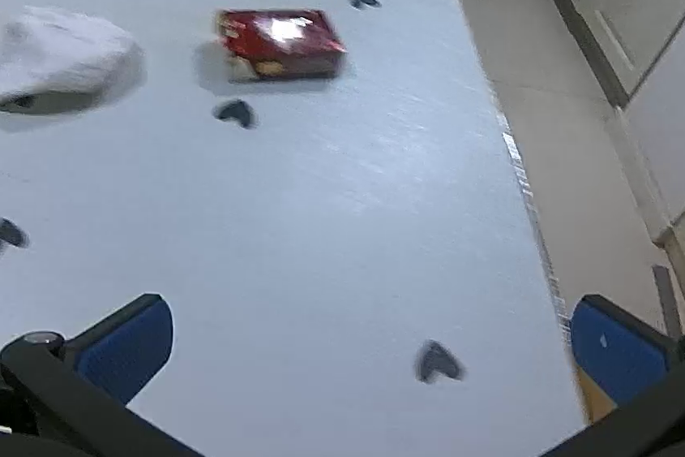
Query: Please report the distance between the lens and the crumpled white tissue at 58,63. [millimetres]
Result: Roughly 356 millimetres.
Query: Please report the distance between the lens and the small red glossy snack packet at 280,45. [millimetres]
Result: Roughly 431 millimetres.
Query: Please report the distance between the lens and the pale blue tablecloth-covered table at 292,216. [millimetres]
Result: Roughly 368 millimetres.
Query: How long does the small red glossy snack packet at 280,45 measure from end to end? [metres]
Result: Roughly 0.092 metres.
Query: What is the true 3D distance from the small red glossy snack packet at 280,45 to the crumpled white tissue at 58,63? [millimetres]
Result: Close to 159 millimetres.
